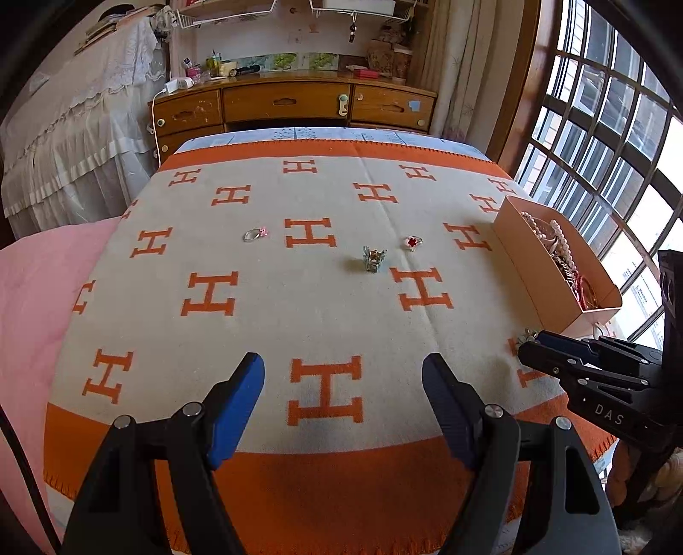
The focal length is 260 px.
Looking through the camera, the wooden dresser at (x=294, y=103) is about 80 centimetres away.
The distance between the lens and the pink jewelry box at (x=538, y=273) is 21 centimetres.
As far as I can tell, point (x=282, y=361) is 17 centimetres from the camera.
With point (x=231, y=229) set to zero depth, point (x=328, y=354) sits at -7 centimetres.
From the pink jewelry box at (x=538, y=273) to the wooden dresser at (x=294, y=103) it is 98 centimetres.
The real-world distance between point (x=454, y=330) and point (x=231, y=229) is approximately 22 centimetres.
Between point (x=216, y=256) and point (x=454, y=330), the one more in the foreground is point (x=454, y=330).
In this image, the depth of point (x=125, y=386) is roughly 14 centimetres.
